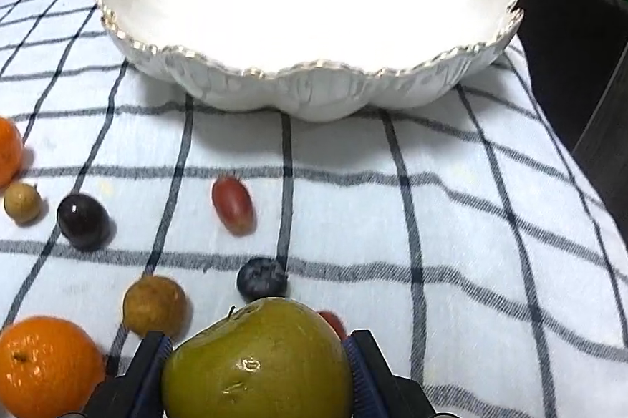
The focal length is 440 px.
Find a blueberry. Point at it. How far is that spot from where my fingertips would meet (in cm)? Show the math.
Where the fingertips would meet: at (260, 344), depth ≈ 12.9 cm
Blueberry: at (264, 276), depth ≈ 18.0 cm
Ahead = object depth - fingertip depth = 18.0 - 12.9 = 5.1 cm
Right of the fingertips ≈ 0.2 cm
Down from the fingertips ≈ -1.4 cm
Total distance = √(ahead² + right² + down²) = √(5.1² + 0.2² + (-1.4)²) = 5.3 cm
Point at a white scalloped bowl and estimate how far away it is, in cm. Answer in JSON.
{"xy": [316, 14], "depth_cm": 31.5}
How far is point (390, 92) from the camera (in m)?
0.196
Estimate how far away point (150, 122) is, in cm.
26.4
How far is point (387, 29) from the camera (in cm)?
29.6
